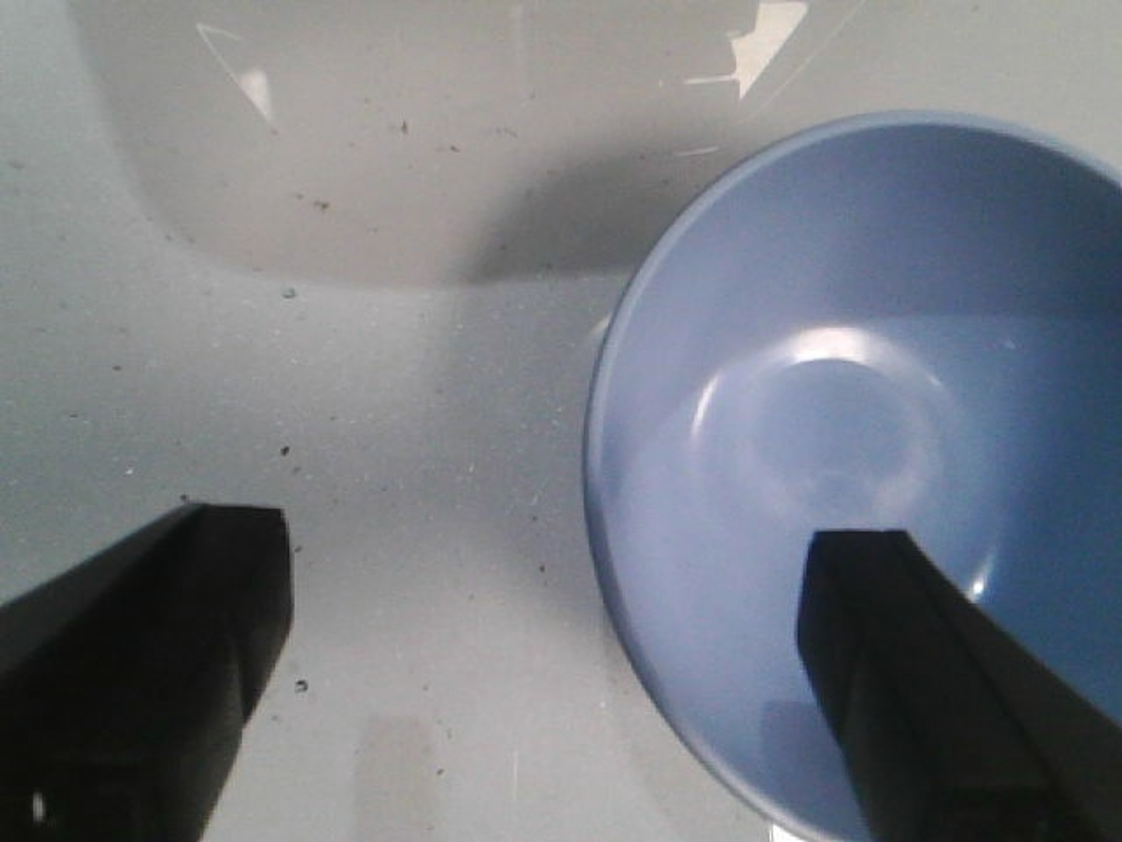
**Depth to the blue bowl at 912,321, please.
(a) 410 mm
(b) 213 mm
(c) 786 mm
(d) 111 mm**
b

